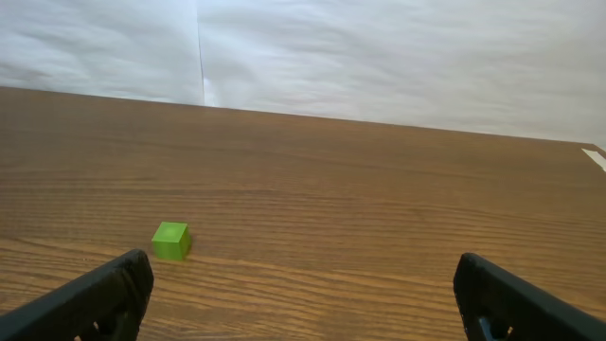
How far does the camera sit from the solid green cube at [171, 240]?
Around 297 millimeters.
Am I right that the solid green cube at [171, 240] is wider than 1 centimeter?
Yes.
